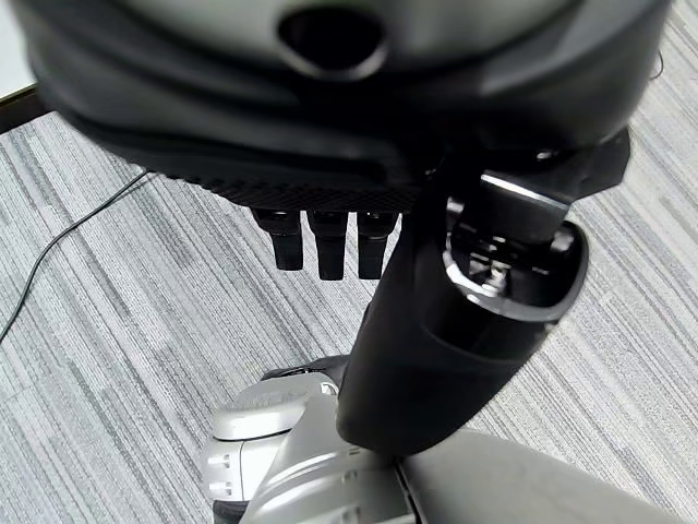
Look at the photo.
1. Which is farther away in this picture, the point at (634,451) or the point at (387,465)?
The point at (634,451), by depth.
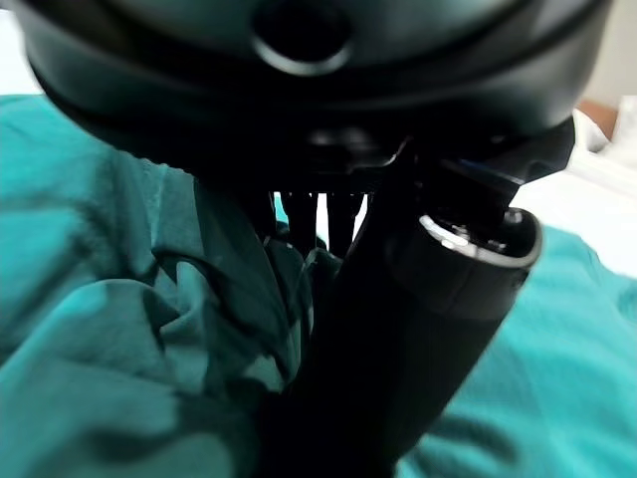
2. Which is farther away in this picture, the point at (535,69) or the point at (125,400)?
The point at (125,400), by depth.
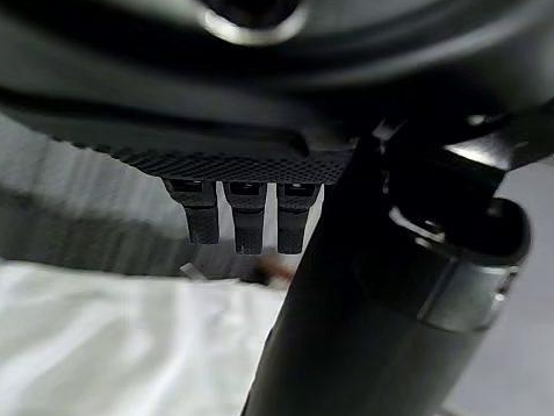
3. Which is farther away in this picture, the point at (390,386) or the point at (195,327)?
The point at (195,327), by depth.
